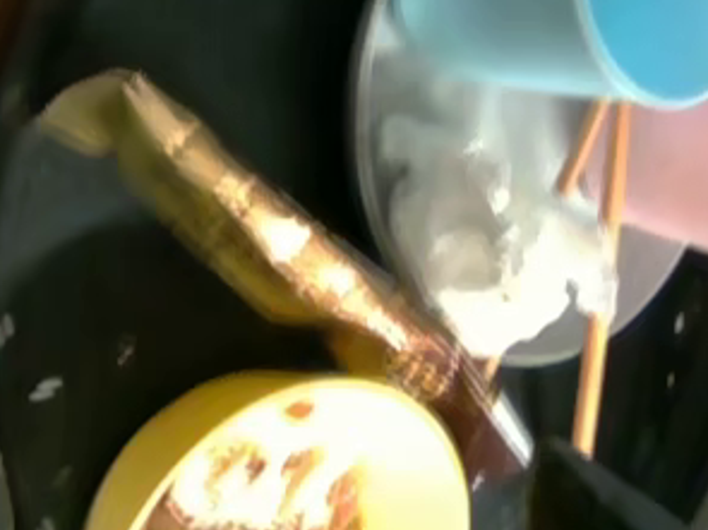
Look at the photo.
* **pixel of the bowl:** (284, 497)
* **camera range to the wrapper located at (272, 243) (centimetres):** 19.9
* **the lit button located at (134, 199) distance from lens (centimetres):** not visible
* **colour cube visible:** false
* **point-to-point distance the surface at (402, 128)–the surface at (498, 346) (centimetres):** 7.6
